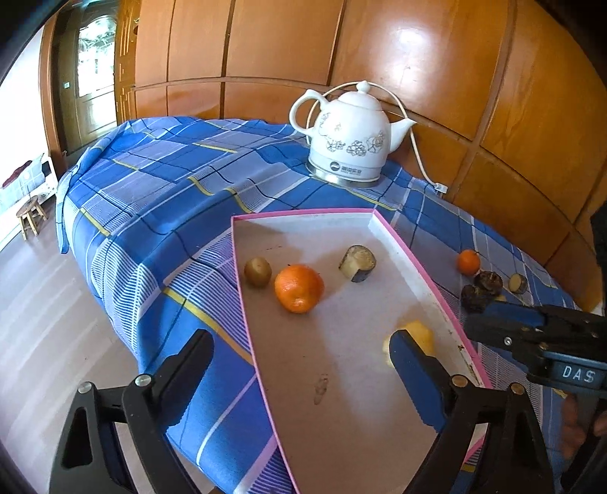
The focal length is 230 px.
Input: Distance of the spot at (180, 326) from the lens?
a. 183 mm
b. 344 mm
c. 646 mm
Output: a.
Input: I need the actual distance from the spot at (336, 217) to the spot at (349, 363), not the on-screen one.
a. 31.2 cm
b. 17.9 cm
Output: b.
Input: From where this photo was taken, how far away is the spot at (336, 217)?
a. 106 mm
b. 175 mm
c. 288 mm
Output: c.
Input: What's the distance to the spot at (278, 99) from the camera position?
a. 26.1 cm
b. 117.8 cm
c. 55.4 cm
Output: c.
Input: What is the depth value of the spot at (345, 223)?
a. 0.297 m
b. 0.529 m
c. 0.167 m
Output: a.
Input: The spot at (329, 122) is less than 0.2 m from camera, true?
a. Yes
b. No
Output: b.
